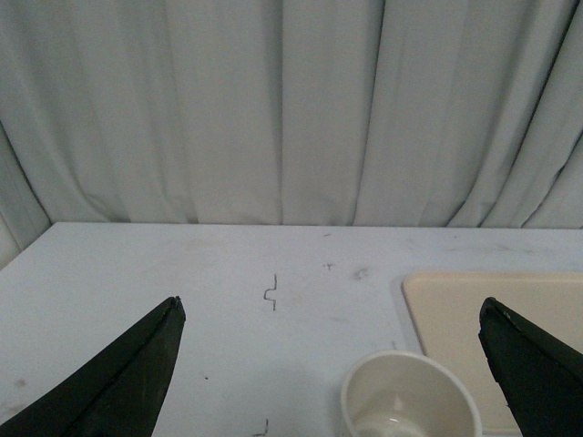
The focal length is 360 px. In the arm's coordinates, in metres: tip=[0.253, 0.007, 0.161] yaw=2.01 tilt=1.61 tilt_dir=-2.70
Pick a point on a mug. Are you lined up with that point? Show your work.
Mug: pixel (410, 401)
Going straight down, the gripper lands: below the picture
Offset right in the picture ≈ 0.102 m
Offset up in the picture ≈ 0.129 m
Picture right, in the arm's axes = (cos(yaw), sin(yaw)) = (cos(2.01), sin(2.01)) = (-0.425, 0.905)
Picture up, in the arm's axes = (-sin(yaw), cos(yaw)) = (-0.905, -0.425)
Move = offset right · picture right + offset up · picture up = 0.102 · (-0.425, 0.905) + 0.129 · (-0.905, -0.425) = (-0.160, 0.037) m
Goal = tip + move = (0.253, 0.007) + (-0.160, 0.037) = (0.093, 0.044) m
Distance to move = √((-0.160)² + 0.037²) = 0.164 m
Lined up (within 0.02 m)? 0.164 ≥ 0.02, so no
